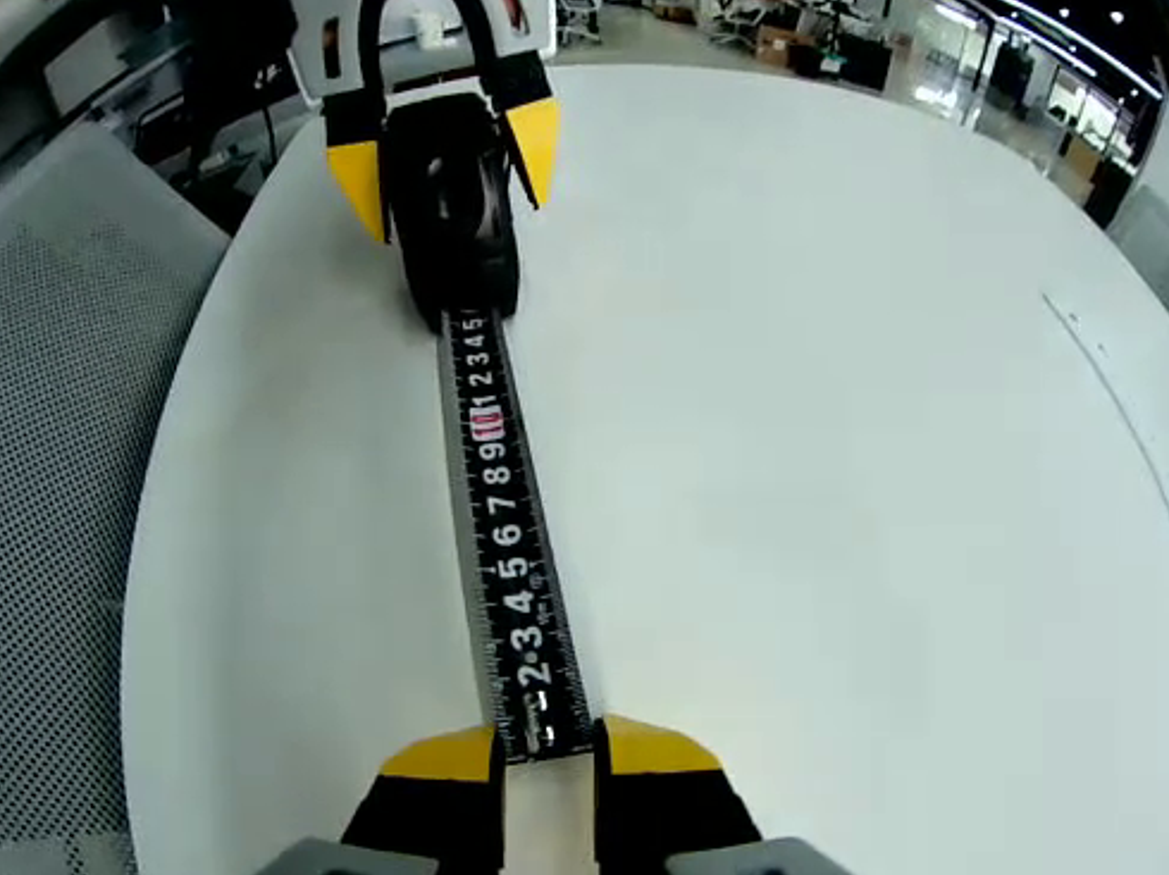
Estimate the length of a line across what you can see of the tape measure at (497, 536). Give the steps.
True size: about 2.6 cm
Edges: (459, 545), (545, 525)
Apparent size = sqrt((545 - 459)^2 + (545 - 525)^2) = 88 px
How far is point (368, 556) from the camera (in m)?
0.15
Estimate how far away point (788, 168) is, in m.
0.28
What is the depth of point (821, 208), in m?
0.25
